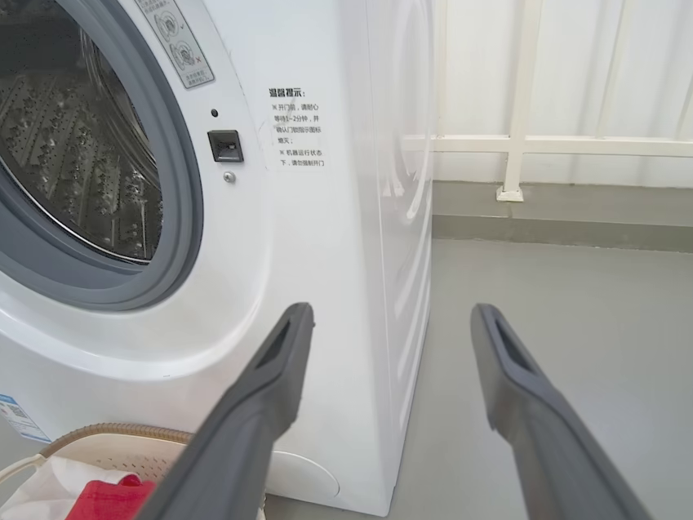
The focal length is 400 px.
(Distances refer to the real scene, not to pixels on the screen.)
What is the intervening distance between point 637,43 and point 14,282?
1.29 metres

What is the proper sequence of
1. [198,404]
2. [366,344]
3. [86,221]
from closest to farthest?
[366,344]
[198,404]
[86,221]

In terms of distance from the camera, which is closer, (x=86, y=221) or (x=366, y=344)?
(x=366, y=344)

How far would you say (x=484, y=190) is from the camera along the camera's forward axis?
1.20 m

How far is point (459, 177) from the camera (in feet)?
4.03

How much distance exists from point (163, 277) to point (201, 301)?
0.04m

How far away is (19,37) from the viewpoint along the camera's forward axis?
552 mm

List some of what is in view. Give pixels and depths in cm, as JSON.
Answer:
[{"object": "white railing", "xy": [526, 79], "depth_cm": 97.6}]

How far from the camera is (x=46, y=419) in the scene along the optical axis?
0.57 meters

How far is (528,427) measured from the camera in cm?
6.9

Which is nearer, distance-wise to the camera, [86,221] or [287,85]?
[287,85]

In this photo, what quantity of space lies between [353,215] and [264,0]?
128 millimetres

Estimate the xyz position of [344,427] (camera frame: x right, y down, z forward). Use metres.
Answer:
(-0.002, 0.166, 0.388)

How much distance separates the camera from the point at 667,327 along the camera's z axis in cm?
73.3

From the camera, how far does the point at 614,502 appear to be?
0.05 metres

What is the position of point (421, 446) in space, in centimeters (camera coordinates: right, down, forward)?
(11.1, 27.8, 57.2)

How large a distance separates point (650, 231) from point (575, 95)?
1.321ft

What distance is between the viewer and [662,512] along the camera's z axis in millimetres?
441
